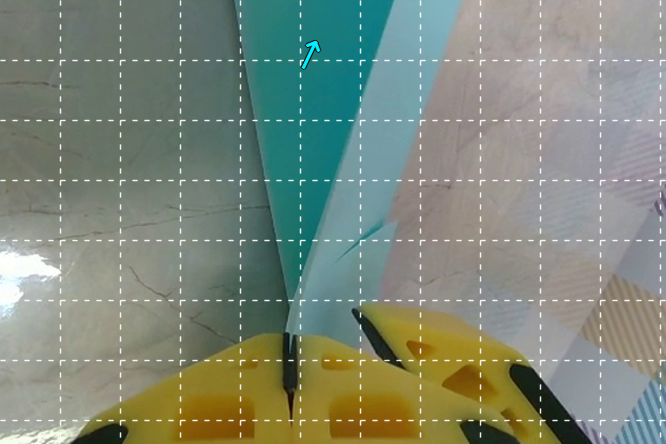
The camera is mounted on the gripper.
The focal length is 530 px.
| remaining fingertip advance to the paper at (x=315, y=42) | 6.2 centimetres. |
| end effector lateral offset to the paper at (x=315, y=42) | Right 0.6 centimetres. |
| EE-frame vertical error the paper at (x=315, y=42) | Up 4.2 centimetres. |
